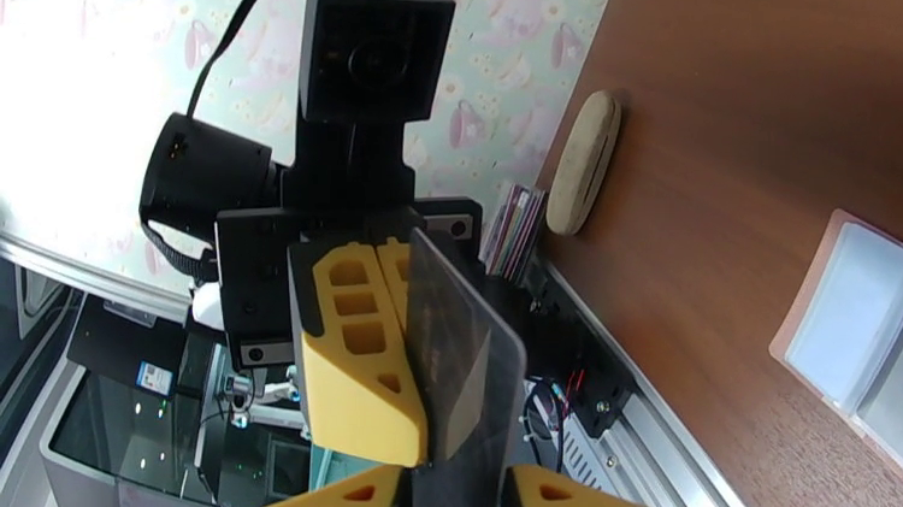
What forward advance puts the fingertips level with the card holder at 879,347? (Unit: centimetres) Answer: 8.7 cm forward.
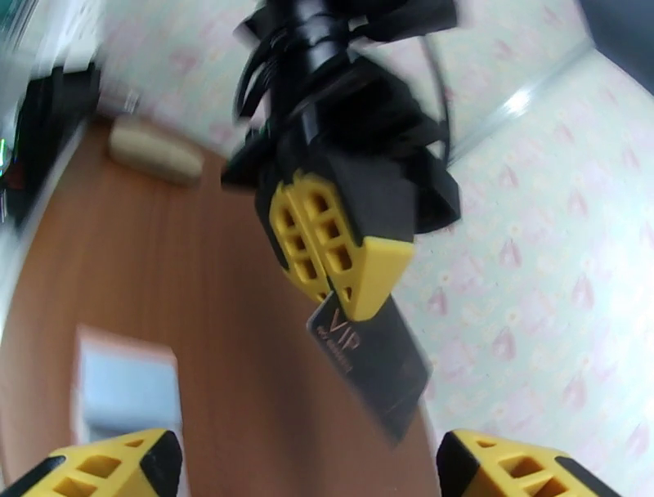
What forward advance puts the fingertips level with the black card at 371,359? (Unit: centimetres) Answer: 5.3 cm forward.
